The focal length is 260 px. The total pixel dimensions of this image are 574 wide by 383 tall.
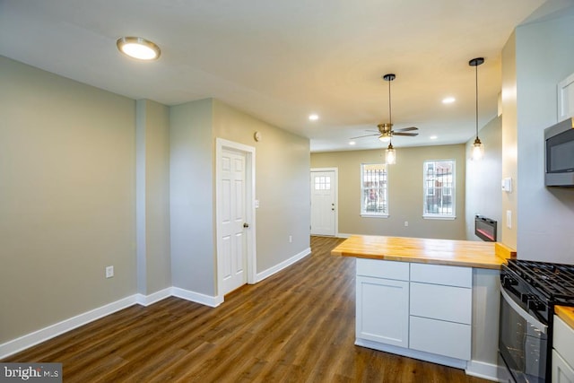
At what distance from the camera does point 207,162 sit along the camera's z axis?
10.9ft

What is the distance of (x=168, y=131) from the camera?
361 centimetres

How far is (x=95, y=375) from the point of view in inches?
82.0

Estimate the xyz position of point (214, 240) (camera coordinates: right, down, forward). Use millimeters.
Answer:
(-910, 622, 3320)

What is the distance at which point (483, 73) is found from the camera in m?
2.66

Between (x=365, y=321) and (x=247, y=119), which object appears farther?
(x=247, y=119)

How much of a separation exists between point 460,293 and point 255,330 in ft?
6.37

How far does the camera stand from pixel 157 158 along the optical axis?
3.46m

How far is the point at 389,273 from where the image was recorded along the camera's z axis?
88.2 inches

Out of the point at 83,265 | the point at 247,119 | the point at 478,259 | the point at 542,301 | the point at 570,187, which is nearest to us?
the point at 542,301

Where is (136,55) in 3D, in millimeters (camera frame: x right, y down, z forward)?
(-1226, -1113, 2150)

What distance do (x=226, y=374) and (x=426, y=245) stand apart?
2132mm

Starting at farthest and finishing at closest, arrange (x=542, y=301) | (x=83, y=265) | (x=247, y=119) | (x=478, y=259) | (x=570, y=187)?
(x=247, y=119) > (x=83, y=265) > (x=478, y=259) > (x=570, y=187) > (x=542, y=301)

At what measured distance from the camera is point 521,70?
6.26 feet

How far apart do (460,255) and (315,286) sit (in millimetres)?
2236

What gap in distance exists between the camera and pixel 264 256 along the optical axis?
434cm

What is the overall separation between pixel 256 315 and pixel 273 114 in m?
2.77

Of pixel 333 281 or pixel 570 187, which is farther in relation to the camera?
pixel 333 281

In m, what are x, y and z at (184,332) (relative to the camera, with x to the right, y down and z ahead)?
(-1.06, 1.45, 2.72)

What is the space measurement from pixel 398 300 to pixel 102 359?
2.59m

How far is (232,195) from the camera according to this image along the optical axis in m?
3.76

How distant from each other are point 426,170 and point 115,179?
6971 millimetres
